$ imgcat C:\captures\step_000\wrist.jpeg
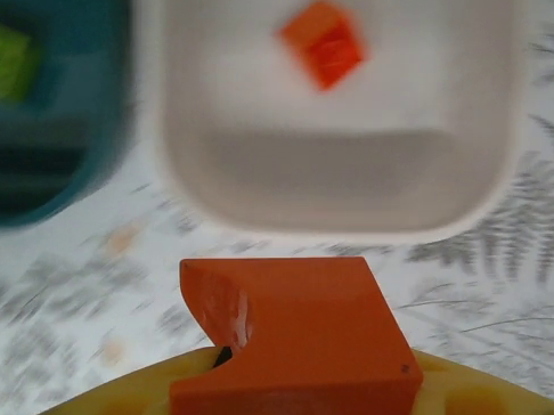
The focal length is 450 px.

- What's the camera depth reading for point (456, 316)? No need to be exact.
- about 0.26 meters
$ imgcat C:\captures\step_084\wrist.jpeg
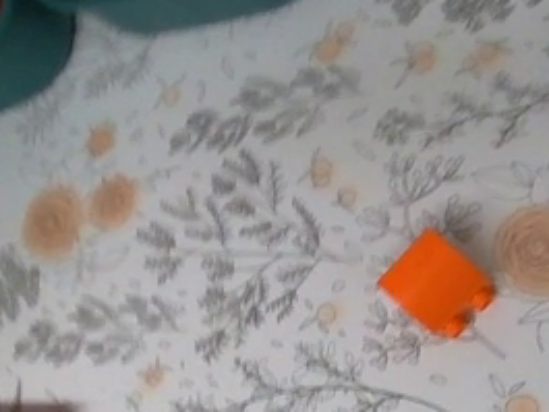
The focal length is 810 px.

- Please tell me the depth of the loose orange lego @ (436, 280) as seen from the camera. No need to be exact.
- about 0.32 meters
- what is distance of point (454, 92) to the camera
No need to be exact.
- about 0.37 meters
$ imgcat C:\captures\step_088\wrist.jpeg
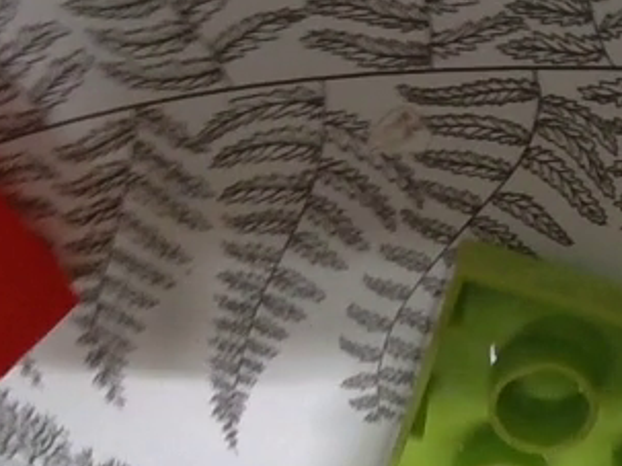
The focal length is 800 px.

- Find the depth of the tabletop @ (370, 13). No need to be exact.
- about 0.09 meters
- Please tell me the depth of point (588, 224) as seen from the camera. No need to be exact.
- about 0.10 meters
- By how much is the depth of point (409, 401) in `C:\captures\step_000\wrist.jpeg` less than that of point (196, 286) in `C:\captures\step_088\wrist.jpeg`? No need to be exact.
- 0.04 meters
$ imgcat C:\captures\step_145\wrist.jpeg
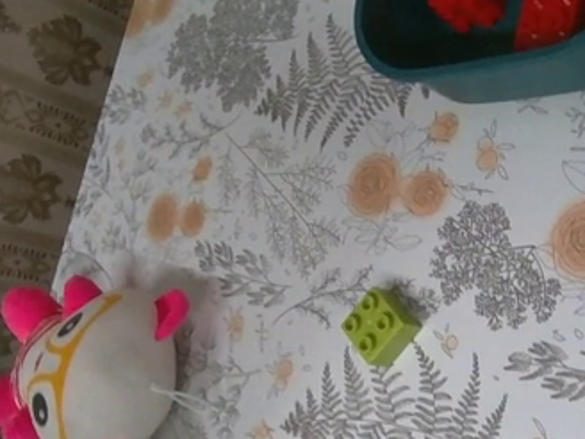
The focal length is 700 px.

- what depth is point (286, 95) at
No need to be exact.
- about 0.51 meters
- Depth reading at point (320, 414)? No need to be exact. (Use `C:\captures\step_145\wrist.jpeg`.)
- about 0.42 meters
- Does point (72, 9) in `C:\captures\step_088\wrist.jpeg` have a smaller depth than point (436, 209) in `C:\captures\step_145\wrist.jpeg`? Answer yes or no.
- yes
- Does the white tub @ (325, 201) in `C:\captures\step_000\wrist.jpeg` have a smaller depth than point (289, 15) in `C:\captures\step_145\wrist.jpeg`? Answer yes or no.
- yes
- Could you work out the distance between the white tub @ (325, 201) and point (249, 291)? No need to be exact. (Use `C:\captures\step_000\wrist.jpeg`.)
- about 0.17 meters
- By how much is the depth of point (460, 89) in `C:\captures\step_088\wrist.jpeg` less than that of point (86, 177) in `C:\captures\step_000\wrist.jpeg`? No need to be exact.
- 0.10 meters
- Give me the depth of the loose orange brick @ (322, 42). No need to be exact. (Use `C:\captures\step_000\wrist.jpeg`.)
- about 0.22 meters
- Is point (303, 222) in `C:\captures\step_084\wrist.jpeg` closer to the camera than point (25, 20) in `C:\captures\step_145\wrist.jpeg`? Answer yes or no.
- yes
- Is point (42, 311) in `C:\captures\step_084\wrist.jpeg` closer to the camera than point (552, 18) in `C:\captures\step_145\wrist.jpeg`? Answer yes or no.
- no
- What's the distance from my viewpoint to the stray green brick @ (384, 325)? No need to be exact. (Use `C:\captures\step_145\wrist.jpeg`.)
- about 0.38 meters
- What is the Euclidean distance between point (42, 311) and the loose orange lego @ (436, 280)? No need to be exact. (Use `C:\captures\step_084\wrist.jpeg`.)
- about 0.22 meters
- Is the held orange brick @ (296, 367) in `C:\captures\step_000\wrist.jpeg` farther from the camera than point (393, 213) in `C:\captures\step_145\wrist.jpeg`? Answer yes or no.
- no
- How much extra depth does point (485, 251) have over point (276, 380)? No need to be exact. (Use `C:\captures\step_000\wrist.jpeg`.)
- about 0.19 meters
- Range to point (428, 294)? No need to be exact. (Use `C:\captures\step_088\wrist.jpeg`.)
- about 0.10 meters
